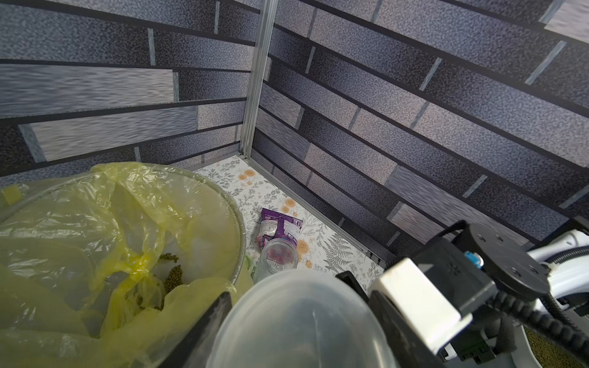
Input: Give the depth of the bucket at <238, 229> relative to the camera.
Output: 274 millimeters.
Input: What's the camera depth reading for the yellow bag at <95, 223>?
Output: Roughly 239 millimeters from the viewpoint.
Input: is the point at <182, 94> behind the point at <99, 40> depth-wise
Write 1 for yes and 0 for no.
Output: 1
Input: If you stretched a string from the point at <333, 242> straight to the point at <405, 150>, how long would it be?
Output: Around 336 millimeters, point to point.
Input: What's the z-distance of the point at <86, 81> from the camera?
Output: 418 millimeters from the camera.
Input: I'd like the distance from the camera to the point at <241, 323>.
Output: Estimated at 78 millimeters.
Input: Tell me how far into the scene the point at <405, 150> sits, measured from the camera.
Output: Its depth is about 581 millimeters.
